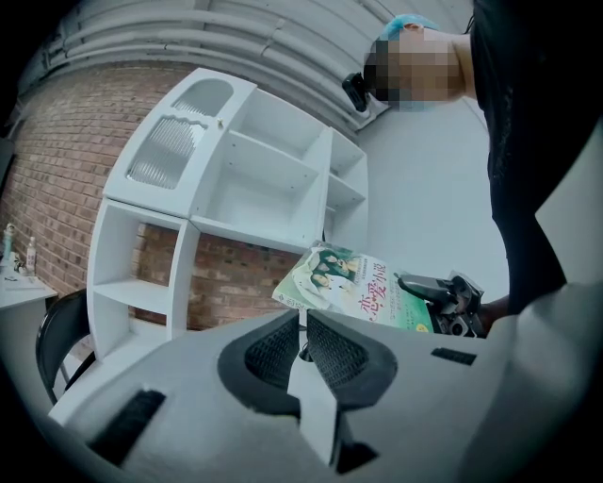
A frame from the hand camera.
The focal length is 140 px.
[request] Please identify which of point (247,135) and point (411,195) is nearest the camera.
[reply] Point (247,135).
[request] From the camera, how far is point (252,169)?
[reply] 23.3 in.
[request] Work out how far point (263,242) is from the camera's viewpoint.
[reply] 22.1 in.
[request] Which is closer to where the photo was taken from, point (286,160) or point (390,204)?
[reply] Point (286,160).
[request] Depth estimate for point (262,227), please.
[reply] 26.6 in.
